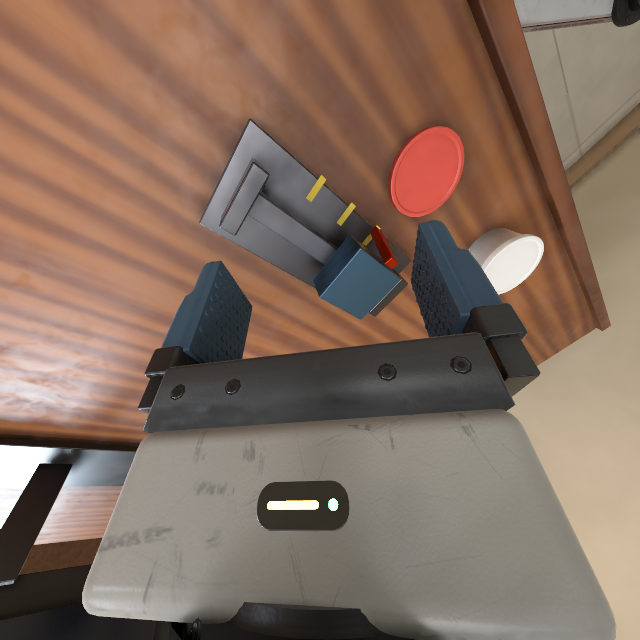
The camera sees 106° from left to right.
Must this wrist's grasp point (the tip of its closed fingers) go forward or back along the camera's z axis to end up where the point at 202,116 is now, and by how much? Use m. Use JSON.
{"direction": "forward", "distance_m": 0.104}

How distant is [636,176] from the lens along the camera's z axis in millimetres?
1104

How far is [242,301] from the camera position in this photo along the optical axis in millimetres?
137

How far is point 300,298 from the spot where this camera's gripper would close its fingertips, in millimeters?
268

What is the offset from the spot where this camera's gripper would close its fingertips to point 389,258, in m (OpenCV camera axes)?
(0.074, -0.041, 0.132)

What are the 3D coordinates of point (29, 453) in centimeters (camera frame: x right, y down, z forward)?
(-53.9, 24.8, 44.7)

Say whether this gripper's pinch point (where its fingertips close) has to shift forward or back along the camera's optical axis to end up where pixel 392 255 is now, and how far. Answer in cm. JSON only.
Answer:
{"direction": "forward", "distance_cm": 13.4}

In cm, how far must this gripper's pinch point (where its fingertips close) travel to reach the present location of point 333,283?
14.9

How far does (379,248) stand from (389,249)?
1.3 centimetres

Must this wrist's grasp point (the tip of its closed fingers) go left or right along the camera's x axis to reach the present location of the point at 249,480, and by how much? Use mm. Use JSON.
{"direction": "left", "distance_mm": 16}

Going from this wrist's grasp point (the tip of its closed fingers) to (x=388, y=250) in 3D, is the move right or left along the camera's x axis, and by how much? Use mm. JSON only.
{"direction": "right", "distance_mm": 75}

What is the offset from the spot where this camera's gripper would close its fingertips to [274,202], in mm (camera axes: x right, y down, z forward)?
(-50, -101, 131)

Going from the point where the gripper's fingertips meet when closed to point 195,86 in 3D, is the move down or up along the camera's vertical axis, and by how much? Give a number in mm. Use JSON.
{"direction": "up", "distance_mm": 187}

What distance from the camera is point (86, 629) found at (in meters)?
0.383

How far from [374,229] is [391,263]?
64mm

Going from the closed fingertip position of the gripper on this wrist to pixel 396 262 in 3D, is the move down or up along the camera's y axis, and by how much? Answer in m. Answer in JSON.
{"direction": "up", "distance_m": 0.037}

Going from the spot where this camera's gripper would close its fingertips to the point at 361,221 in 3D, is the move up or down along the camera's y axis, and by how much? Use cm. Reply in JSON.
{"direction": "up", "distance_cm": 10.5}

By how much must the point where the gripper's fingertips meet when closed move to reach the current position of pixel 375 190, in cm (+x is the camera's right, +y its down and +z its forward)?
(7.2, -14.3, 18.5)

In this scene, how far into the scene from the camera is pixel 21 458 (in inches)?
17.73
